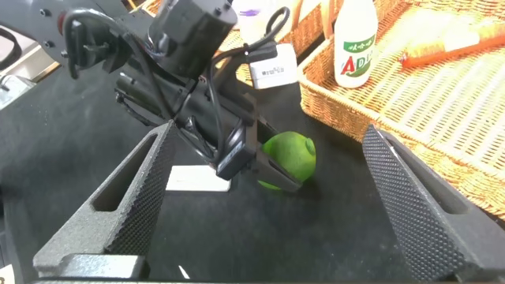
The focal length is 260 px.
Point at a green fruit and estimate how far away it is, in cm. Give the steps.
Pixel: (289, 148)
Endpoints: (276, 136), (314, 169)
Size in the image = √((314 - 276)² + (169 - 136)²) = 50 px
Physical size ≈ 5.8 cm
Depth = focal length × physical size / size in the image = 260 × 5.8 / 50 = 30.2 cm
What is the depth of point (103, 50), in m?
0.238
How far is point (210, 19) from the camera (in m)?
0.204
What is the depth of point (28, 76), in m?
2.058
